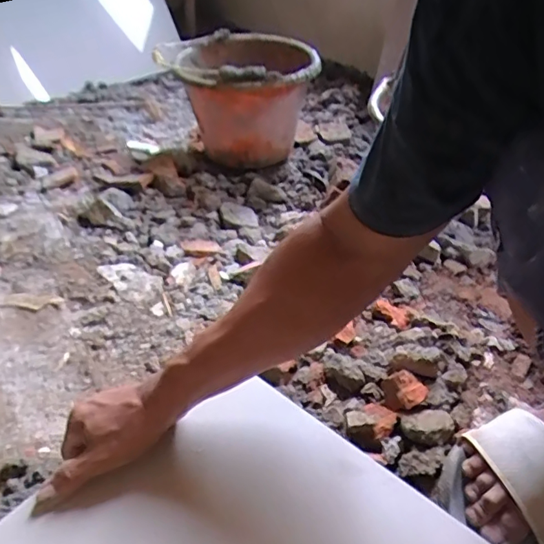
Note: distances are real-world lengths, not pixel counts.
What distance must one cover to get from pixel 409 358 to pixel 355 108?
87.0 cm

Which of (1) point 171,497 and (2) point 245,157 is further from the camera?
(2) point 245,157

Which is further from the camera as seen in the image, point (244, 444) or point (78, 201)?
point (78, 201)

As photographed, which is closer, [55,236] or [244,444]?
[244,444]

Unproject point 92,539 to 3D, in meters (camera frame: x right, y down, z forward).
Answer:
(-0.141, 0.209, 0.396)

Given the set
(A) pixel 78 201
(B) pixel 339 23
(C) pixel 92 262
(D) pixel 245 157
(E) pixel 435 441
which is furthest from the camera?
(B) pixel 339 23

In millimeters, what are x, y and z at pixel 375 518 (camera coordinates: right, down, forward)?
(86, 204, 418)

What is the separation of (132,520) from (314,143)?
0.882 m

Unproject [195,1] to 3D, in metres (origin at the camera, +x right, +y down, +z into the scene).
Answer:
(-0.230, -0.813, 1.521)

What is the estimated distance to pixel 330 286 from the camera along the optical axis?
1.292ft

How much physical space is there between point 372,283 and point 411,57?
0.571 ft

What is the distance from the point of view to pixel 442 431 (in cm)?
54.3

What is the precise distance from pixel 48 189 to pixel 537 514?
88.8cm

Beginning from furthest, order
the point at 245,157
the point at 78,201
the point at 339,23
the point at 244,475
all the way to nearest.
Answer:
1. the point at 339,23
2. the point at 245,157
3. the point at 78,201
4. the point at 244,475

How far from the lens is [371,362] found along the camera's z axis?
630 mm

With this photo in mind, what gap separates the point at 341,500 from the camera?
0.427 metres

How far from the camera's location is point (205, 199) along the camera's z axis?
0.940m

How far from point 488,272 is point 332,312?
0.520m

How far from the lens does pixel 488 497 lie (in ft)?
1.536

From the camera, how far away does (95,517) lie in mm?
406

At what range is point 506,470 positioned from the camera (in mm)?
468

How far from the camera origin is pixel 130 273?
73.9 cm

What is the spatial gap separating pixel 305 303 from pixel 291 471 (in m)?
0.154
